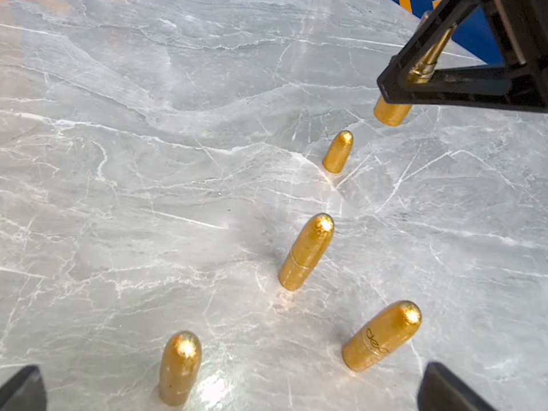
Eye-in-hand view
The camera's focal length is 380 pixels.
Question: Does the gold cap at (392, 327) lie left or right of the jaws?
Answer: Looks like right.

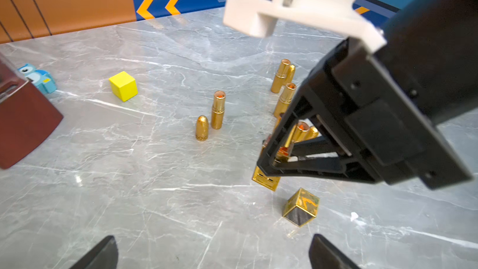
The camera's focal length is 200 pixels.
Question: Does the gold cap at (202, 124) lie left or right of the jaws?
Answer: Looks like left.

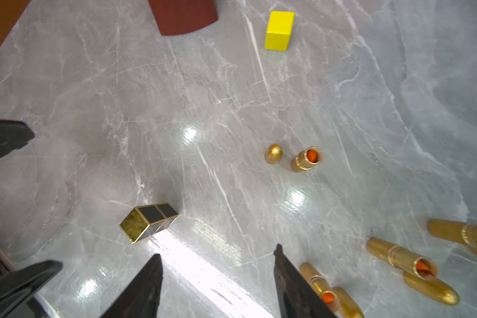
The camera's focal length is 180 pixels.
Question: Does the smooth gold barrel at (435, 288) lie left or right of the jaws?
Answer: Looks like right.

